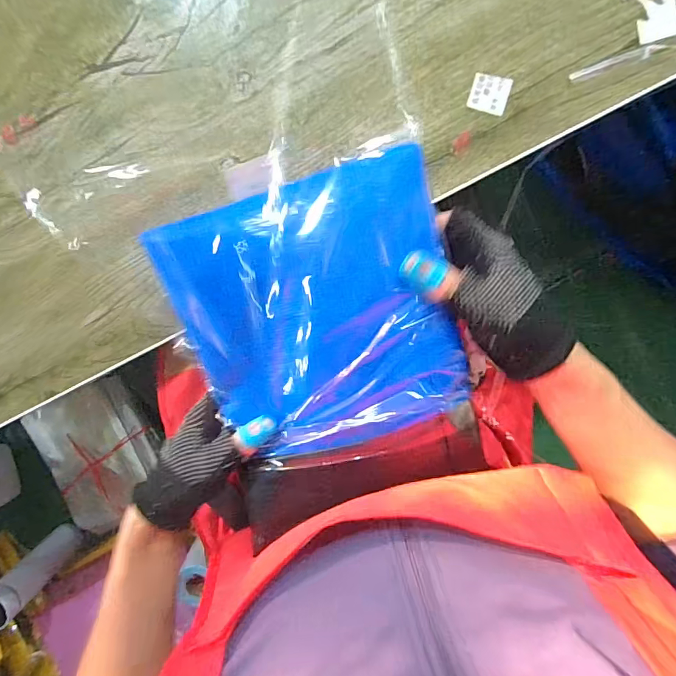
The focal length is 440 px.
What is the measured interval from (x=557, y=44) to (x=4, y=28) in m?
0.455

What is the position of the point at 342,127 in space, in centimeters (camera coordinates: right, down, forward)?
(0.2, -17.4, 37.8)

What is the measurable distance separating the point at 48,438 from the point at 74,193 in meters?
0.640

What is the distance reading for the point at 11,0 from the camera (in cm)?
36.3

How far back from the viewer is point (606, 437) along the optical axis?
31.0cm

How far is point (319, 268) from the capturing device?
0.969ft

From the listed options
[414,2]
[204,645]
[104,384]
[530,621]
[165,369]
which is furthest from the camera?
[104,384]

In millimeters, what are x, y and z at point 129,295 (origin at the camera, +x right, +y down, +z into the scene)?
(-190, -38, 390)

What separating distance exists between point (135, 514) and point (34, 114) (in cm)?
34.8

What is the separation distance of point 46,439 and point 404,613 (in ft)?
2.818

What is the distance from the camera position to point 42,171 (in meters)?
0.375

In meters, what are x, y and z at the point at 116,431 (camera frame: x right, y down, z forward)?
(-0.431, 0.182, 0.821)

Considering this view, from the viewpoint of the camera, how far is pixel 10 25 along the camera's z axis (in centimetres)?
36.4

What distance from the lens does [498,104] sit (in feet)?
1.237

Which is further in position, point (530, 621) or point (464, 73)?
point (464, 73)

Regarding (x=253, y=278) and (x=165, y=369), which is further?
(x=165, y=369)

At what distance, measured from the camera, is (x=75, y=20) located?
1.192ft

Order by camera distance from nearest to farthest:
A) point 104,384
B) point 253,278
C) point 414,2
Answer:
point 253,278 < point 414,2 < point 104,384

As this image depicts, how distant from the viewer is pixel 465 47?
37.2 cm

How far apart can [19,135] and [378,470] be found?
1.402ft

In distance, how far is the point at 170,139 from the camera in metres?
0.374

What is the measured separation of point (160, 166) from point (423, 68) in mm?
230

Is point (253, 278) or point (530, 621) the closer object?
point (530, 621)
